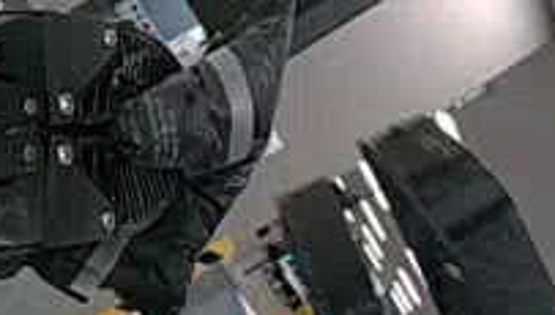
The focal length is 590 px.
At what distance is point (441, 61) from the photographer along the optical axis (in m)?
2.659

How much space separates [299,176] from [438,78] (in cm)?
79.4

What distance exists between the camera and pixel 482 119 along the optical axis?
13.630 feet

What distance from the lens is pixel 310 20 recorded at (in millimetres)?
1761

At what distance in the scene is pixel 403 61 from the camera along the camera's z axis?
2.616m

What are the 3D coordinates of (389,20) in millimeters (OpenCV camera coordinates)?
(493, -601, 2529)

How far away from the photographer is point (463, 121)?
4.501 metres

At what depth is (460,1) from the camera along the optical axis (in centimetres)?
257.3

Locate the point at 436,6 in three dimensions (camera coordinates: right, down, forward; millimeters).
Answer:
(713, -678, 2560)

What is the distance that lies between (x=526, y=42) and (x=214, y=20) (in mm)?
1753

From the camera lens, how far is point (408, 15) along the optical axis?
254.1cm

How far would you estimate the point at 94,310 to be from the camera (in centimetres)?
267.4

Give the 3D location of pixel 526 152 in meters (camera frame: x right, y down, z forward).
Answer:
(1.659, -0.034, 3.757)

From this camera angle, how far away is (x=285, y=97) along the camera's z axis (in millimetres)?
2548
